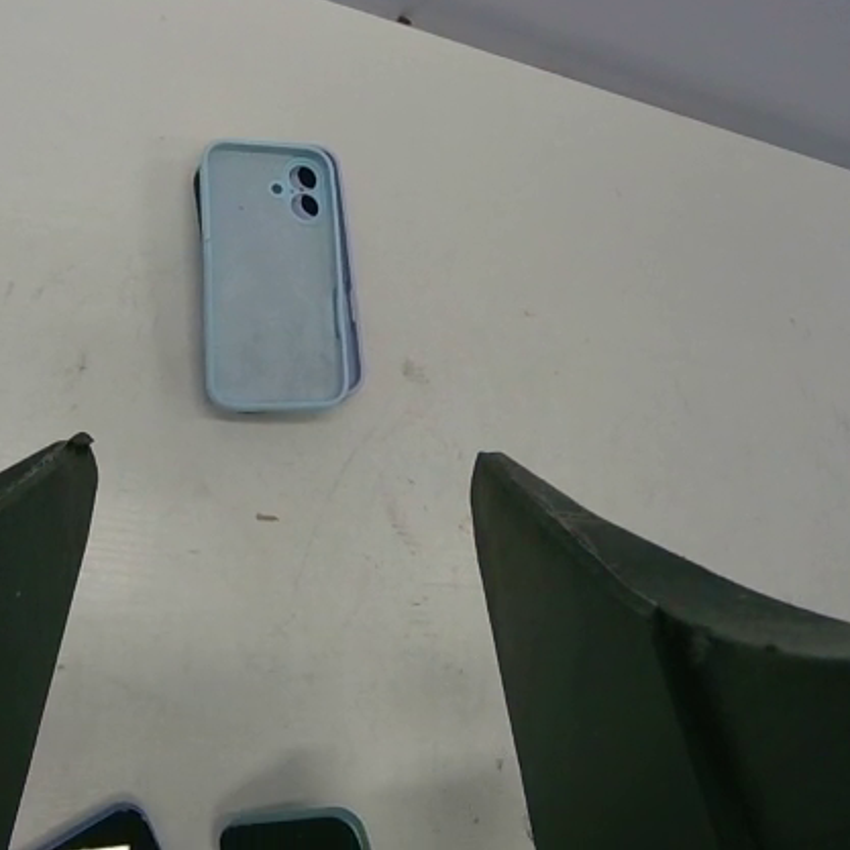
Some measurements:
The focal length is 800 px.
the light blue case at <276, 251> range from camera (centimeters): 45
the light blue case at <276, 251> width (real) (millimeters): 83
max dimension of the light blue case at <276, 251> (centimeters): 16
